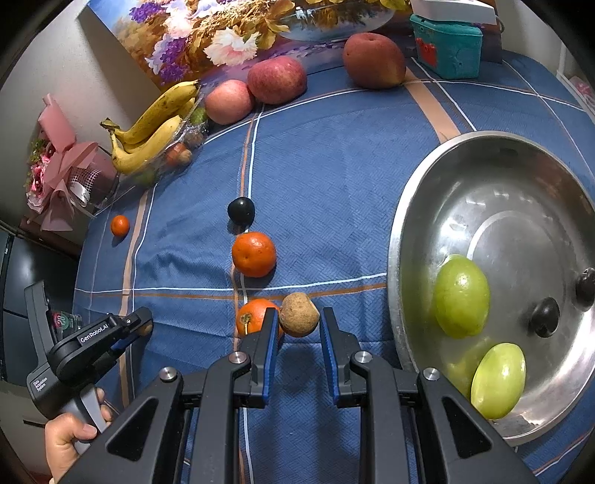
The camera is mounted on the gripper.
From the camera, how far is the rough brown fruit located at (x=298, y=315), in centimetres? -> 12.0 cm or so.
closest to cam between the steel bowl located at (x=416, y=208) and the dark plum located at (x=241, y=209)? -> Closer: the steel bowl
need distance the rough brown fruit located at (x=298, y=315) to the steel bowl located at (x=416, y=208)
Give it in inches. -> I get 3.9 in.
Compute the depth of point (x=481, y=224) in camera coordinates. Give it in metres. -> Close to 0.133 m.
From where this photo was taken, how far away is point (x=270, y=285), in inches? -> Its depth is about 7.3 in.
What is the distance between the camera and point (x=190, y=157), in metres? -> Estimated at 0.287 m.
